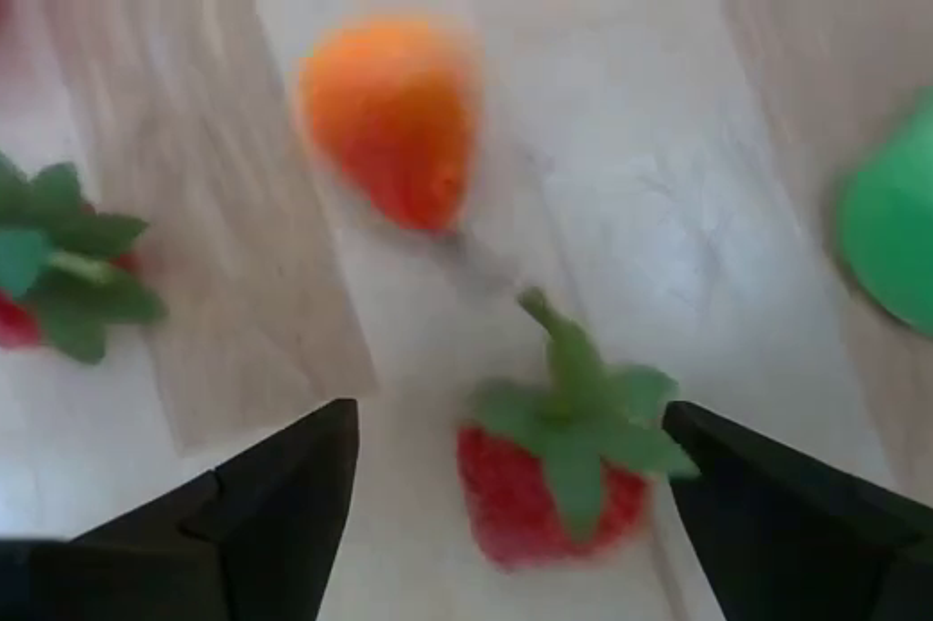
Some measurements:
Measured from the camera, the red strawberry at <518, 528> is 93 mm away.
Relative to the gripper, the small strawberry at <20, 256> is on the left.
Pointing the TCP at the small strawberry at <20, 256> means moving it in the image up.
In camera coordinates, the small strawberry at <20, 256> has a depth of 94 mm.
